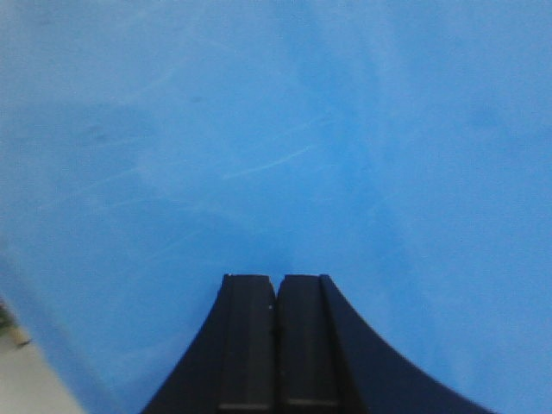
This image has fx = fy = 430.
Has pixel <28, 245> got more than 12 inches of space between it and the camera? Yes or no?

no

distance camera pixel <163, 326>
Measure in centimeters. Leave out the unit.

15.3

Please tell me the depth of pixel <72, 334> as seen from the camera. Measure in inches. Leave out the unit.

5.9

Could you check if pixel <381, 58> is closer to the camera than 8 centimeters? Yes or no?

no

